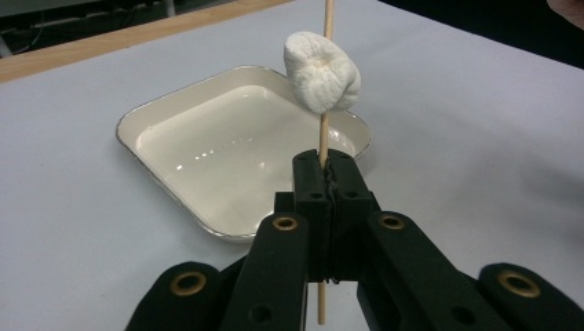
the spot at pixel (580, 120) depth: 30.6 cm
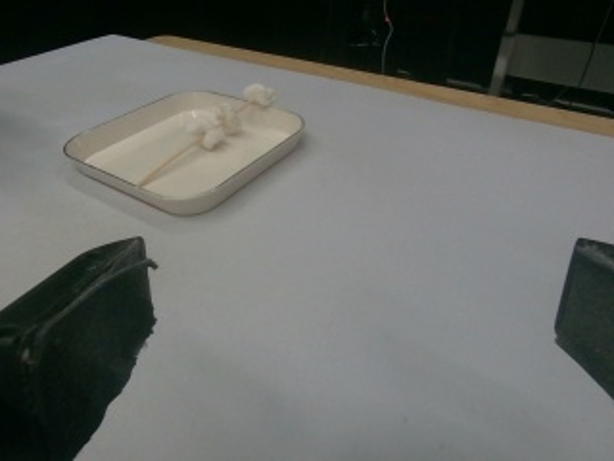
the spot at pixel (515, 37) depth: 150.4 cm
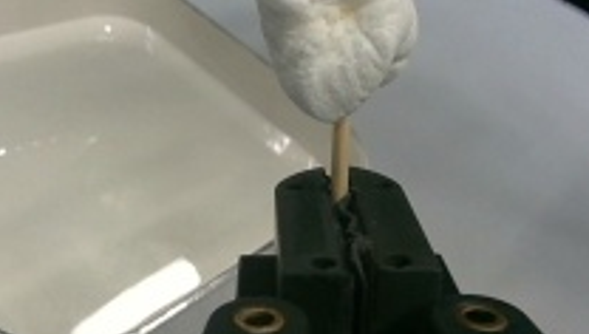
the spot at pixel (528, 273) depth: 24.0 cm
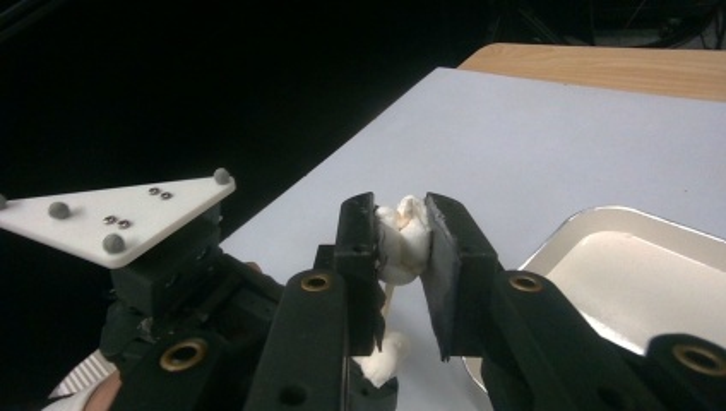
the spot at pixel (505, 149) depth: 35.5 cm
